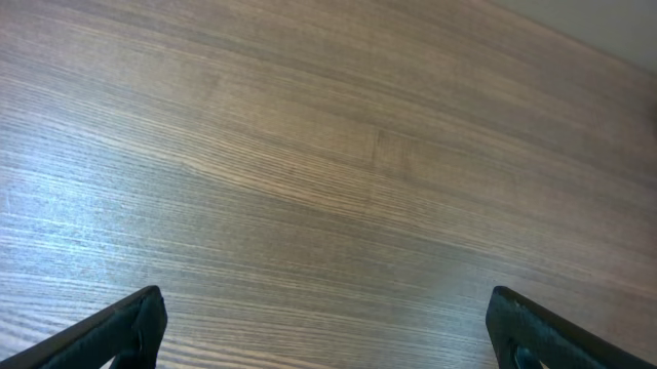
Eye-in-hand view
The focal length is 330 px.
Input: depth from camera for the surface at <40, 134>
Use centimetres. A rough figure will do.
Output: 24 cm
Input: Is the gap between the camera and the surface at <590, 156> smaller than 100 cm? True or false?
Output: true
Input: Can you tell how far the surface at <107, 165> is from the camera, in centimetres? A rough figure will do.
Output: 25 cm
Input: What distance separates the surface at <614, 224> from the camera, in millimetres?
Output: 391 mm
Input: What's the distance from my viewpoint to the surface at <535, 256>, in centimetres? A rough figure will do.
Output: 34 cm
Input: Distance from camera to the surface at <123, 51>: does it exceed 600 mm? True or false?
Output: false
